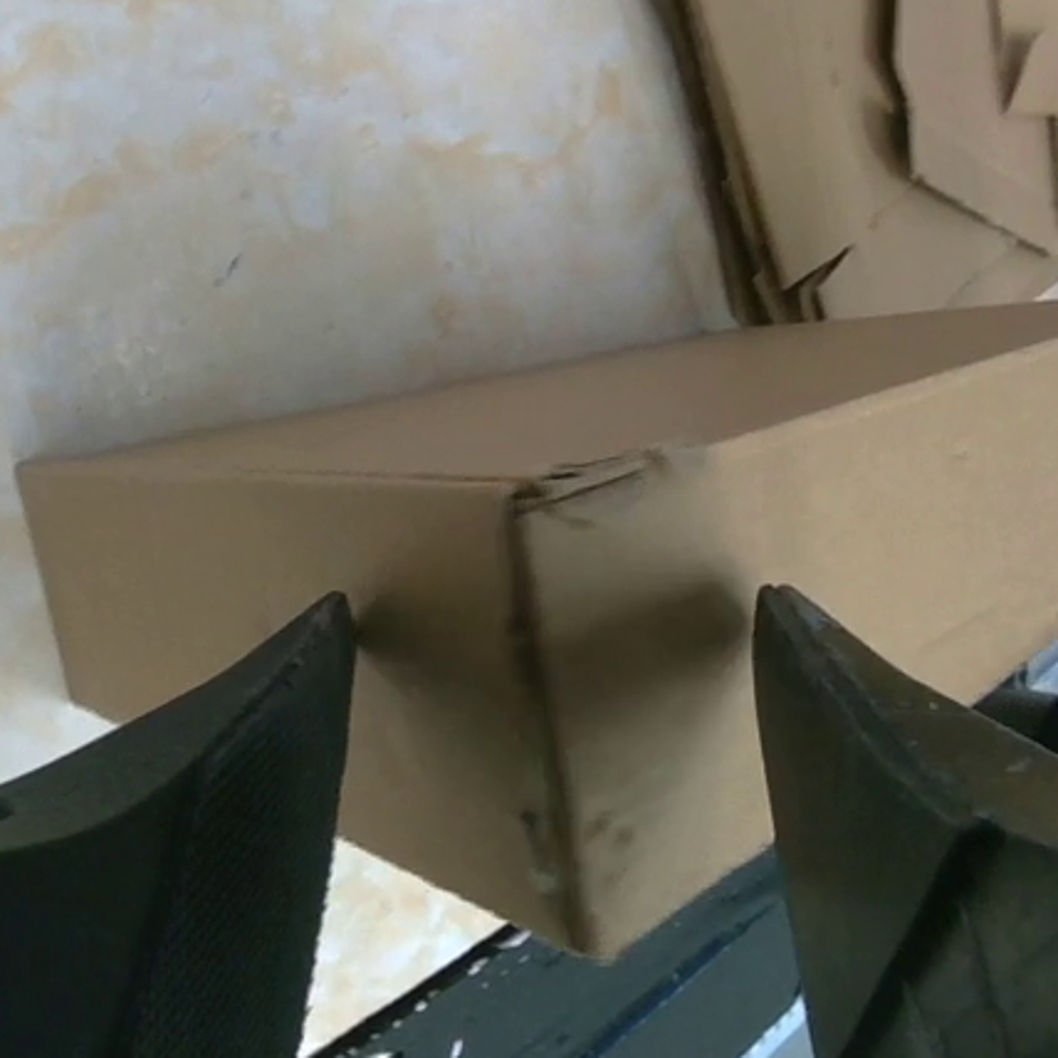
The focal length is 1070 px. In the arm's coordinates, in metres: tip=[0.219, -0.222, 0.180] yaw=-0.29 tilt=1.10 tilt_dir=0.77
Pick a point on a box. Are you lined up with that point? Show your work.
Box: at (933, 465)
Where the gripper would land if lowered straight down: (561, 611)
Gap right in the image ≈ 0.075 m
Gap up in the image ≈ 0.021 m
Image right, in the arm's axes = (cos(yaw), sin(yaw)) = (cos(-0.29), sin(-0.29)) = (0.958, -0.286)
Image up, in the arm's axes = (-sin(yaw), cos(yaw)) = (0.286, 0.958)
Move = gap right * image right + gap up * image up = 0.075 * (0.958, -0.286) + 0.021 * (0.286, 0.958) = (0.078, -0.001) m
Goal = tip + move = (0.219, -0.222) + (0.078, -0.001) = (0.297, -0.223) m
Distance to move = sqrt(0.078^2 + (-0.001)^2) = 0.078 m
Lined up (within 0.02 m)? 0.078 >= 0.02, so no
